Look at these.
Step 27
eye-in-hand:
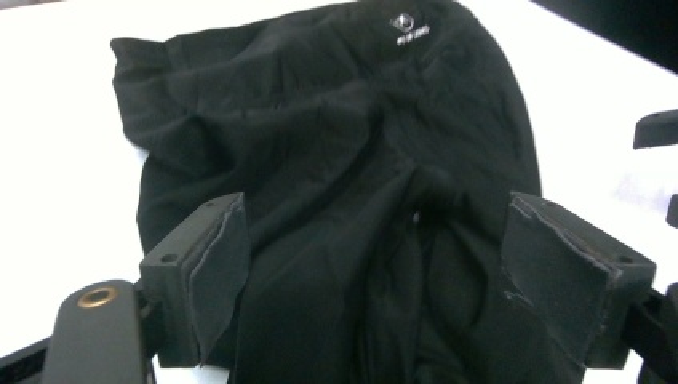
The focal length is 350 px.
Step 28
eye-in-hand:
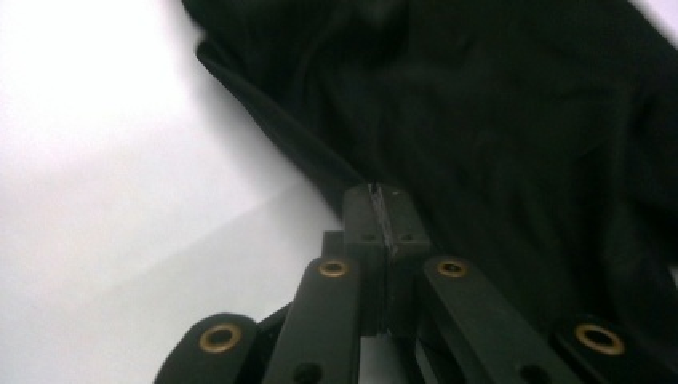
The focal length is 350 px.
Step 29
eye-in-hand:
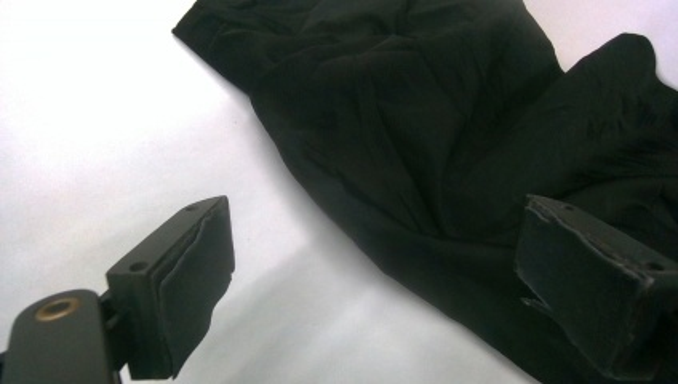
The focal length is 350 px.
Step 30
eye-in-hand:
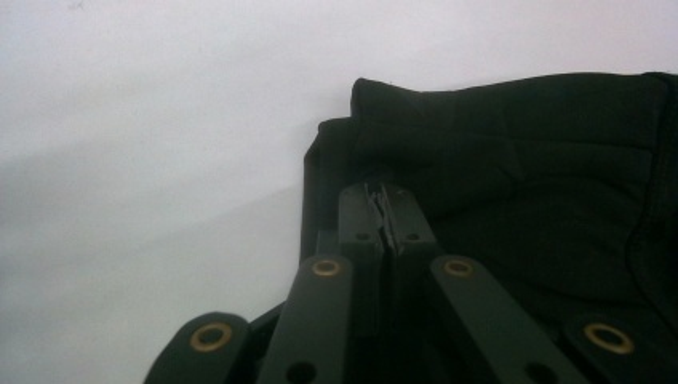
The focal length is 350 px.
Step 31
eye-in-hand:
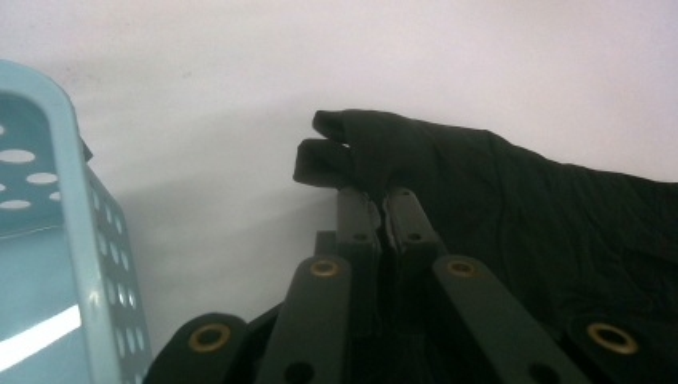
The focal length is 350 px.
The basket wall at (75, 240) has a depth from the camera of 3 inches.
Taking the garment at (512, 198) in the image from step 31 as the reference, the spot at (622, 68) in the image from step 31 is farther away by 4 inches.
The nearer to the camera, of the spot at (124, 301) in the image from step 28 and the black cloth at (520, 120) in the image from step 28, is the spot at (124, 301) in the image from step 28.
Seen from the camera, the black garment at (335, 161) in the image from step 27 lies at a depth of 8 inches.
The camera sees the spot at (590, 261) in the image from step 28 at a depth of 6 inches.
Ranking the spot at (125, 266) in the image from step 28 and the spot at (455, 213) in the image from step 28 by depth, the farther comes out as the spot at (455, 213) in the image from step 28.
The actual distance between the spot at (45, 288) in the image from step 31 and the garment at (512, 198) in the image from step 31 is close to 10 inches.
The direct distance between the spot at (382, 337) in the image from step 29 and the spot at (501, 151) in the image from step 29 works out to 5 inches.
